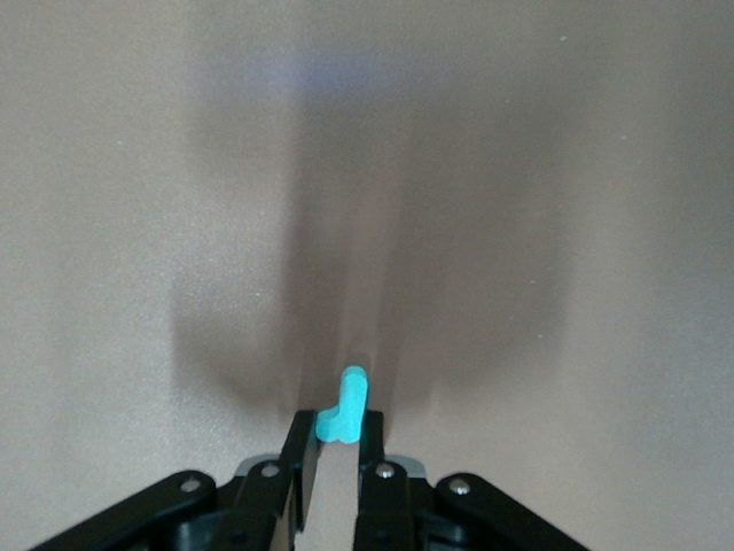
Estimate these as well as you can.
Estimate the camera's range to the spot at pixel <177, 497>. Round it.

10 cm

Tell me the distance between the spot at pixel <432, 179> and the spot at pixel <209, 379>. Round it.

10 cm

please estimate depth for the spot at pixel <22, 218>
Round it.

14 cm

please estimate depth for the spot at pixel <619, 480>
Round it.

18 cm

What distance is the spot at pixel <270, 457> from the camera at? Round it.

15 cm

What depth does the camera see the spot at pixel <432, 179> at? Round it.

15 cm

Work out how far the spot at pixel <209, 379> is from the camera's viewpoint. Round it.

15 cm

I want to know how far the spot at pixel <12, 302> is from the camera. Round it.

14 cm

